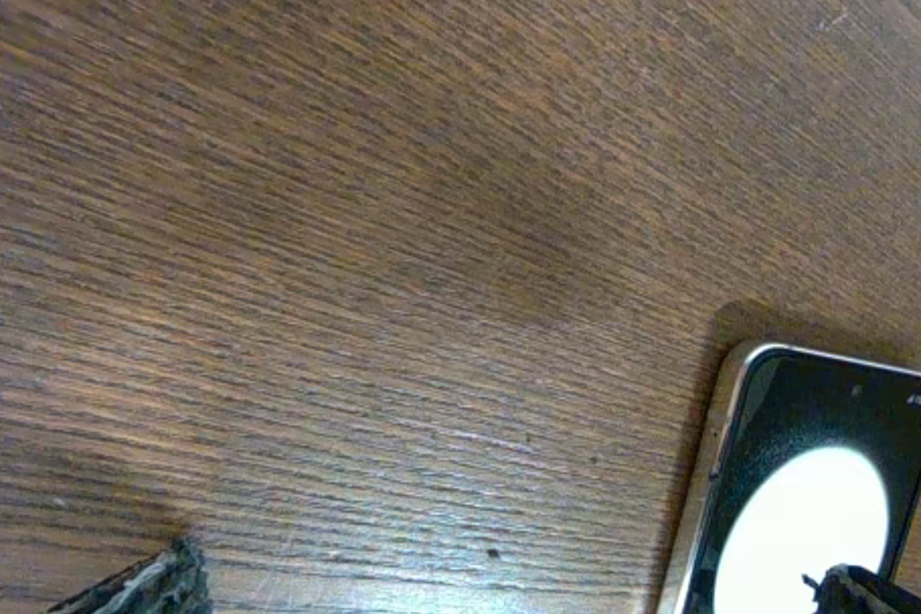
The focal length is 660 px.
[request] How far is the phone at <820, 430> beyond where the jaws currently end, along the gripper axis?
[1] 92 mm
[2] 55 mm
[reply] 2
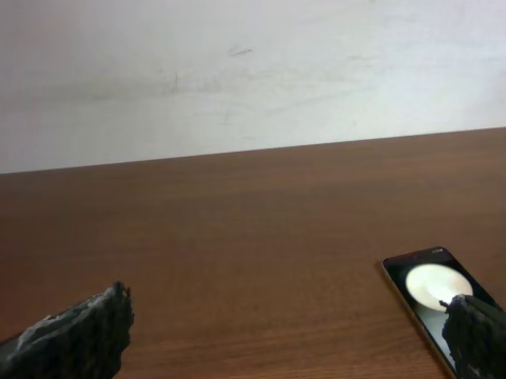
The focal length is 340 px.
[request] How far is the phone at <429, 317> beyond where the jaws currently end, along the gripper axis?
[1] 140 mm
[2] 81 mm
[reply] 1
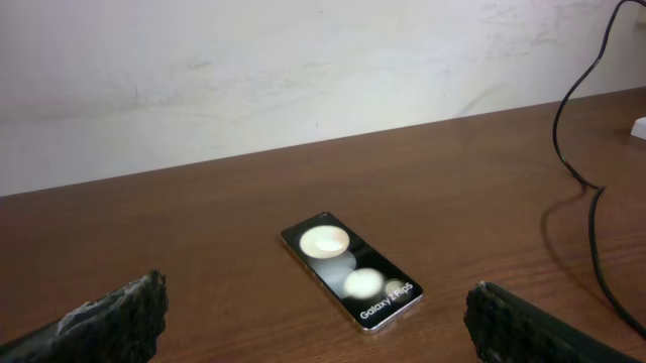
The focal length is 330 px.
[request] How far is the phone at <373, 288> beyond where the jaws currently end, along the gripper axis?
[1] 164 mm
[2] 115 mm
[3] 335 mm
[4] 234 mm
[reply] 1
